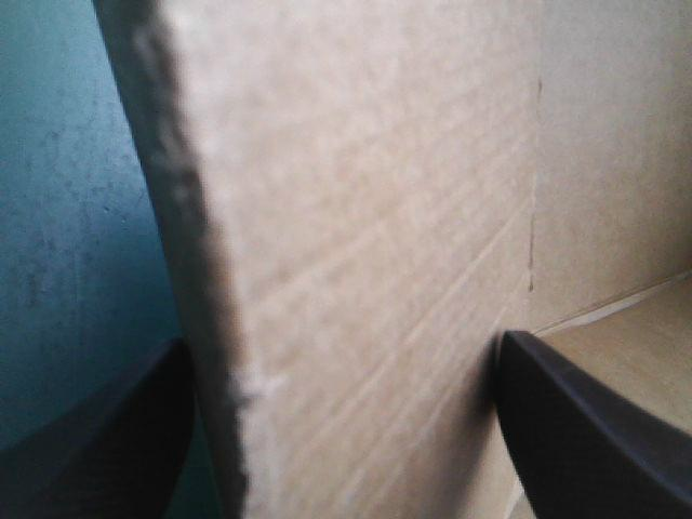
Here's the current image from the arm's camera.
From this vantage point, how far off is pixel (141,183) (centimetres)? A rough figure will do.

31

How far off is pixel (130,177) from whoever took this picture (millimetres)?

310

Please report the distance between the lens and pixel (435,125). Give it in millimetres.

91

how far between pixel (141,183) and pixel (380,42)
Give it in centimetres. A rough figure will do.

27

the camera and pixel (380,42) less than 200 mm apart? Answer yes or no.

Yes

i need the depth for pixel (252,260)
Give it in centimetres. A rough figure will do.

6

